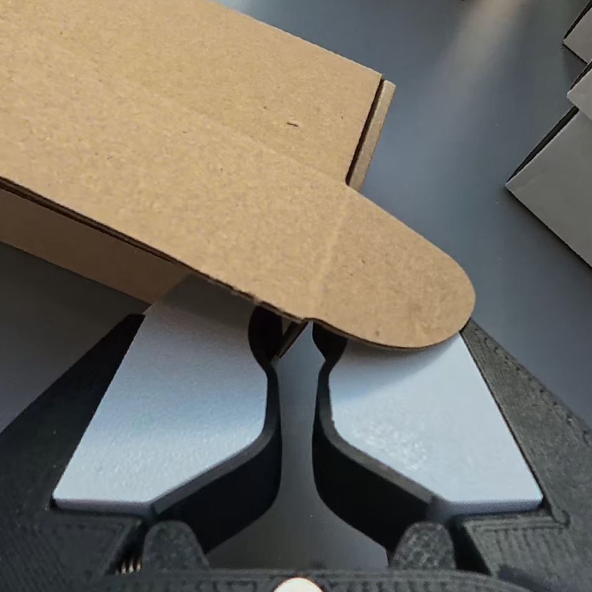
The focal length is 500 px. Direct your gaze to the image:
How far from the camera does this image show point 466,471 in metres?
0.07

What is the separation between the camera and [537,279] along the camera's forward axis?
0.688 ft

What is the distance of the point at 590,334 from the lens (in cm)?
20.4

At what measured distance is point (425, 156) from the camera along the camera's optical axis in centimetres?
22.5

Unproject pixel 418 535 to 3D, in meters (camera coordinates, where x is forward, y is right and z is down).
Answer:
(0.062, 0.015, 0.028)

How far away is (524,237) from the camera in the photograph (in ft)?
0.71

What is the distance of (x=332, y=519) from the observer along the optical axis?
0.15 metres

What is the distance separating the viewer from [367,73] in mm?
172

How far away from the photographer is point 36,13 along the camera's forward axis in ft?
0.40

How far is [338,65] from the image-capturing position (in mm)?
170
